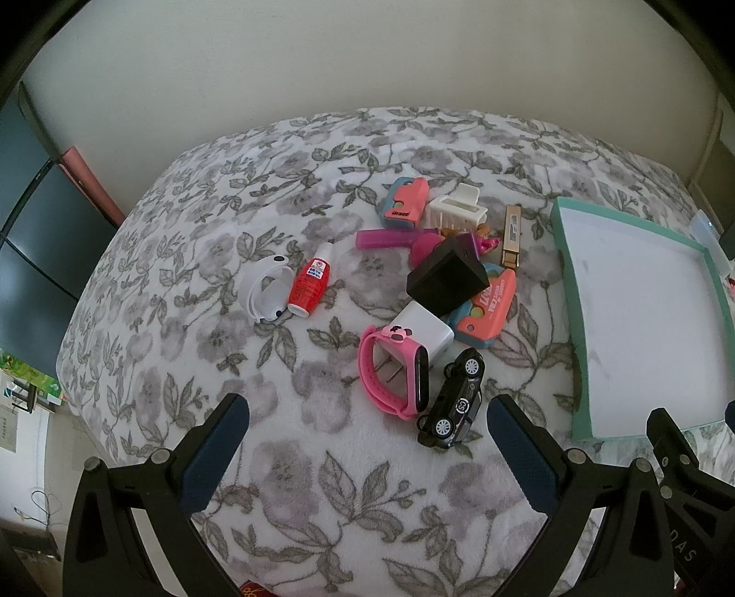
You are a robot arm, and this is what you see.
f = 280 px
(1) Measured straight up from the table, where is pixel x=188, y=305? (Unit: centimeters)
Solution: 0.0 cm.
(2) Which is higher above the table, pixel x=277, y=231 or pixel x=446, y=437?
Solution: Pixel x=446, y=437.
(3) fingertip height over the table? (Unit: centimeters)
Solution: 8.3 cm.
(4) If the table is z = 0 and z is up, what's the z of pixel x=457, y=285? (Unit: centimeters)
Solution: 3.7 cm.
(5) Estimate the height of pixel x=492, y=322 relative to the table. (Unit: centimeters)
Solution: 2.0 cm.
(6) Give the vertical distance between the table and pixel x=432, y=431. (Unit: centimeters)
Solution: 3.2 cm.
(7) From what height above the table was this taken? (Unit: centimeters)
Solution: 21.2 cm.
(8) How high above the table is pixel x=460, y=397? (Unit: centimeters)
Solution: 3.0 cm.
